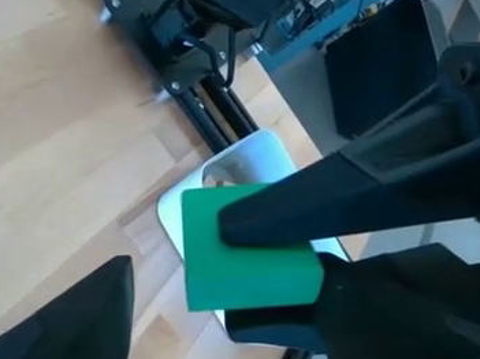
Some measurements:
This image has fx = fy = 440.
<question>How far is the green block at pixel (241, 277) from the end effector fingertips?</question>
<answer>0.5 in</answer>
